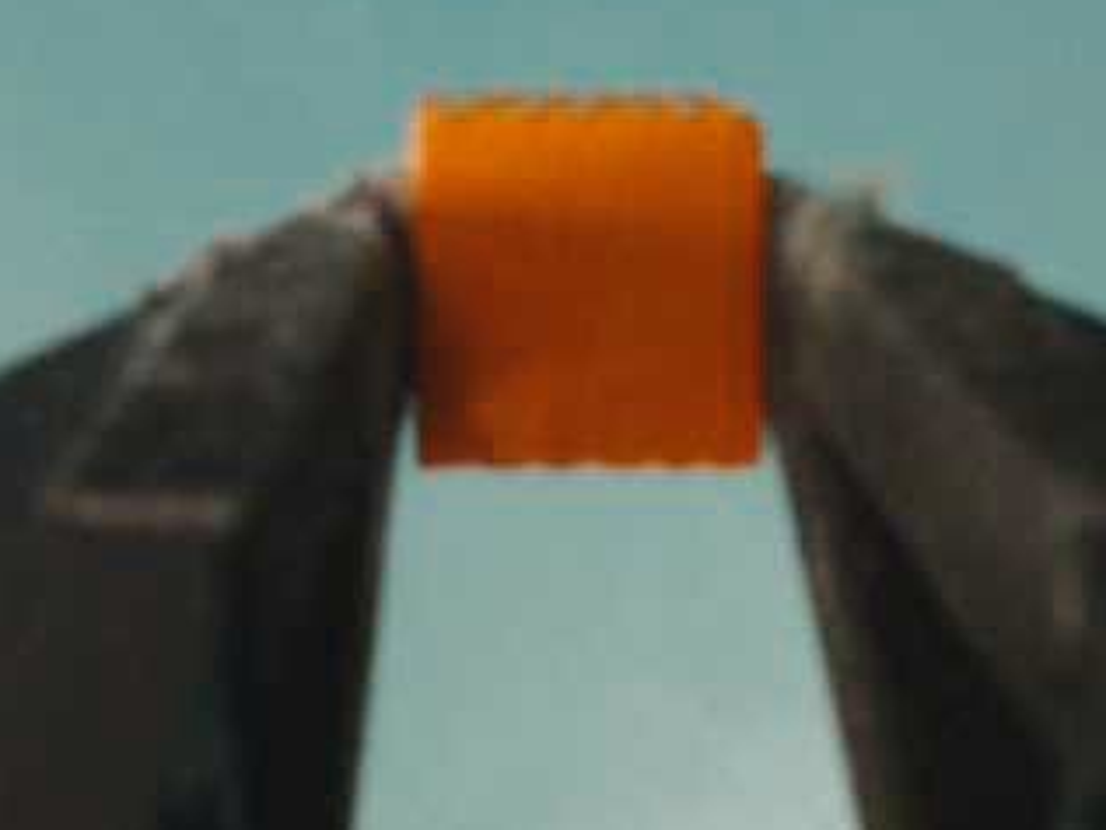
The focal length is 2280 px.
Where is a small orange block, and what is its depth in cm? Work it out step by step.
Location: (589, 232)
Endpoints: (588, 99), (588, 460)
Size in the image = 460 - 99 = 361 px
Actual size: about 2.2 cm
Distance from the camera = focal length * actual size / size in the image = 2280 * 2.2 / 361 = 13.9 cm
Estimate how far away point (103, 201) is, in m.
0.354
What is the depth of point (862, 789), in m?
0.125
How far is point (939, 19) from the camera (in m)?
0.360
